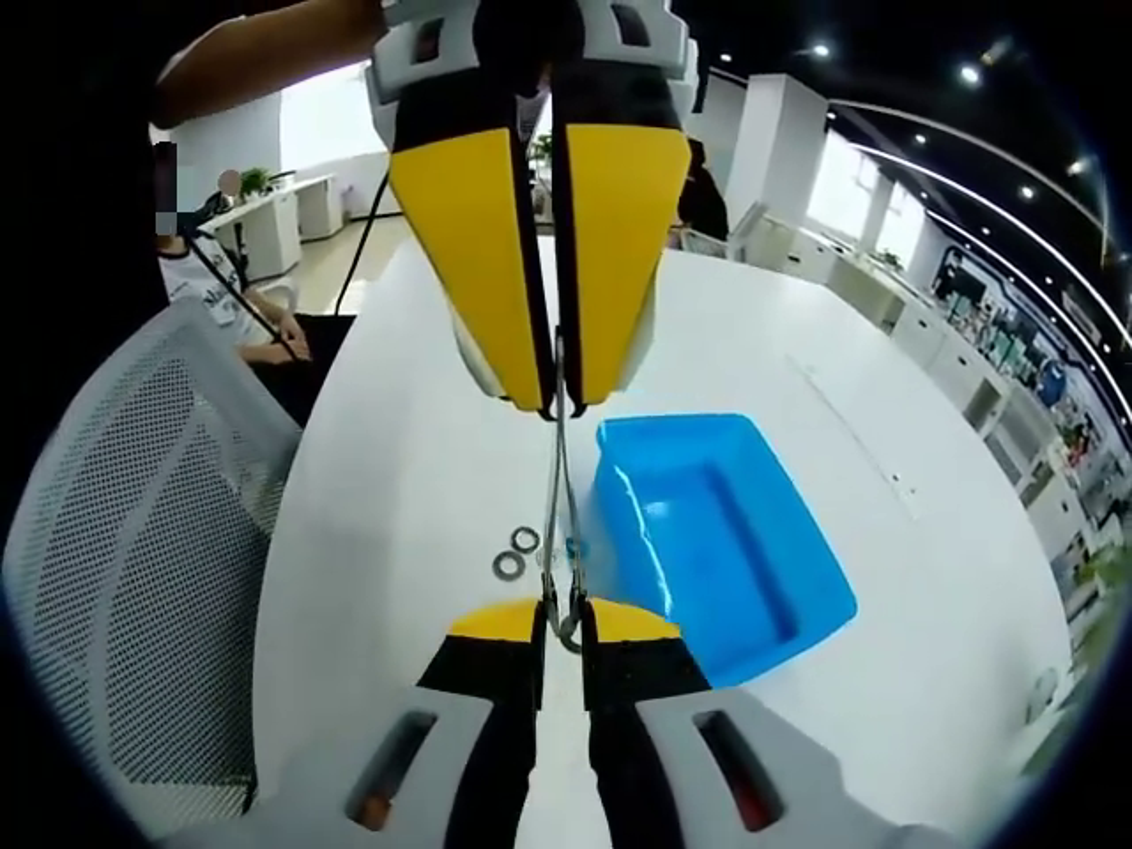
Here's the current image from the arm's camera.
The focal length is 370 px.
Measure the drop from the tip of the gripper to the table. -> 7.5 cm
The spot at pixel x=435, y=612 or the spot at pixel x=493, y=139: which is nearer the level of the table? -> The spot at pixel x=435, y=612
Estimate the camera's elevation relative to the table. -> 20.5 cm
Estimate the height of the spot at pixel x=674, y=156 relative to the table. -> 20.6 cm
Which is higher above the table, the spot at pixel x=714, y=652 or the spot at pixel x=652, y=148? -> The spot at pixel x=652, y=148
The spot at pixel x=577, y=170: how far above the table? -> 20.1 cm
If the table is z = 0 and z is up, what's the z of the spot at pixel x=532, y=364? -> 17.3 cm
